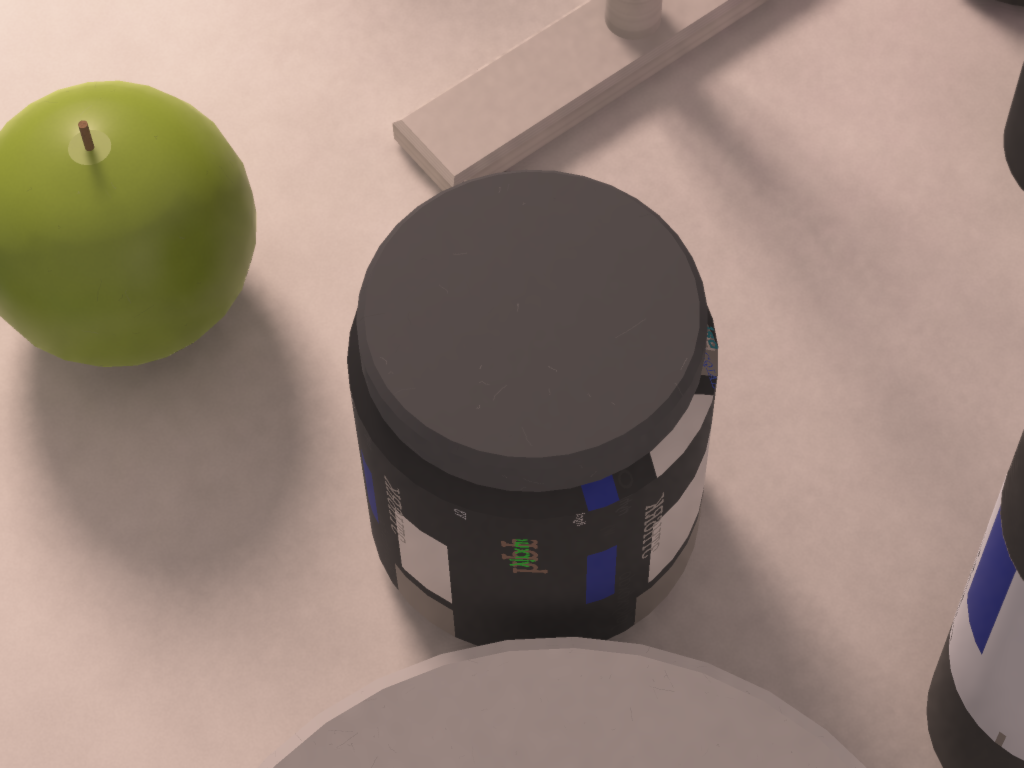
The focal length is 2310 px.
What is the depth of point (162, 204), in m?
0.60
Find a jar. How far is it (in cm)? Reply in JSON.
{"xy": [533, 406], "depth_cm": 52.9}
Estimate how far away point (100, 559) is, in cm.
62.8
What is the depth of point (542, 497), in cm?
53.5
